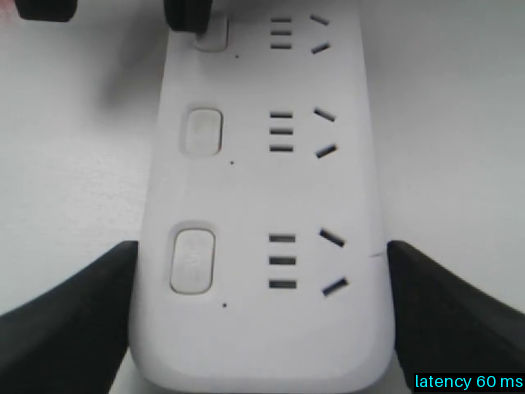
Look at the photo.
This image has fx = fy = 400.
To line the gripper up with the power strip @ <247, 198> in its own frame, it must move 25 mm up.
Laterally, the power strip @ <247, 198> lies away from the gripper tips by 6 mm left.
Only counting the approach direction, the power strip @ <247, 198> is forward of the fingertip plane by 9 mm.
